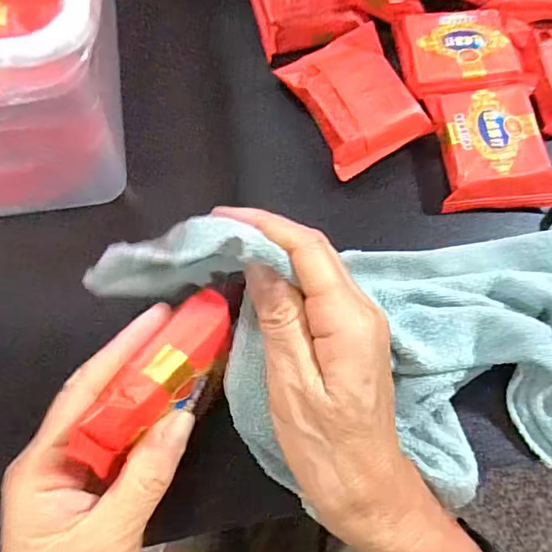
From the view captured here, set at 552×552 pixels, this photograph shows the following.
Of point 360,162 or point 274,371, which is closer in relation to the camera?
point 274,371

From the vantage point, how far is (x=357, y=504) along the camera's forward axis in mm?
195

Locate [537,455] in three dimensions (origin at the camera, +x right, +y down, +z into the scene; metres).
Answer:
(0.136, 0.093, 0.254)

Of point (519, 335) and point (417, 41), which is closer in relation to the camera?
point (519, 335)

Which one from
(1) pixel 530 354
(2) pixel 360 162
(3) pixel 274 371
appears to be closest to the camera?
(3) pixel 274 371

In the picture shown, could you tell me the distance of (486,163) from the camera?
292mm

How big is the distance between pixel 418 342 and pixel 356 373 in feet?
0.261

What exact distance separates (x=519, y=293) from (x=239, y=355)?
0.156 meters

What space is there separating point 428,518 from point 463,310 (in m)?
0.106

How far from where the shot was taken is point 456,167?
29.4cm

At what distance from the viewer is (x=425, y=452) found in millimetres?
242

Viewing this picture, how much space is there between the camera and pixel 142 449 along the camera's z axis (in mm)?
200

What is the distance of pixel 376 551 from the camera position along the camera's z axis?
7.85 inches

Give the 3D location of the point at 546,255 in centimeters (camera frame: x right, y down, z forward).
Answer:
(15.5, -1.2, 28.1)

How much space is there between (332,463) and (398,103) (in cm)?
22.0

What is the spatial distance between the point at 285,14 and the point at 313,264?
0.212m

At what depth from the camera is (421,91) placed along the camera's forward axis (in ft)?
1.032

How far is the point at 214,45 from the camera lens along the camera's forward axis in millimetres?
327

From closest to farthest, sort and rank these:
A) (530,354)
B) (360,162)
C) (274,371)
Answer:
1. (274,371)
2. (530,354)
3. (360,162)

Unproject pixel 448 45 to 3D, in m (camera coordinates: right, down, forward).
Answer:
(0.113, -0.151, 0.321)

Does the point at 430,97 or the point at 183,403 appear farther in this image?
the point at 430,97

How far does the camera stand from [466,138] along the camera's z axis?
29.6 cm

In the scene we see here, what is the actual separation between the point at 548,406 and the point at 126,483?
0.693ft
